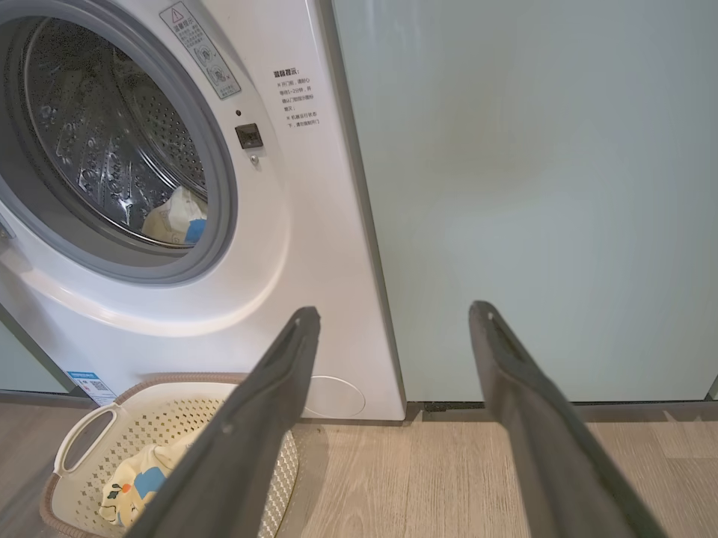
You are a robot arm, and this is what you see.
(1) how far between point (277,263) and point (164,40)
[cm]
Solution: ~24.4cm.
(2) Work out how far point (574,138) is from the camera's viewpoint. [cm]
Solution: ~29.7cm.
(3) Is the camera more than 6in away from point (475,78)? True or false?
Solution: True.
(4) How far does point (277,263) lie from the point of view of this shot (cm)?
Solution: ~45.4cm.
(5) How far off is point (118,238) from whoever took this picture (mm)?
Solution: ~584mm.
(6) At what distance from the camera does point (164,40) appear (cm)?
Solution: ~33.8cm.
